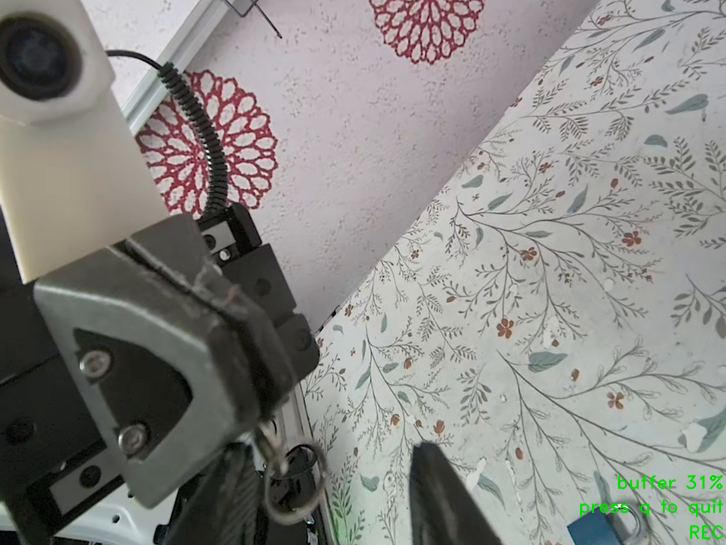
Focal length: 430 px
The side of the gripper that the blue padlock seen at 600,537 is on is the right.
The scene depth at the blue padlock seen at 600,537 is 262 millimetres.
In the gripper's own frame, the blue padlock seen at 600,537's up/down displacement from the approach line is 191 millimetres down.
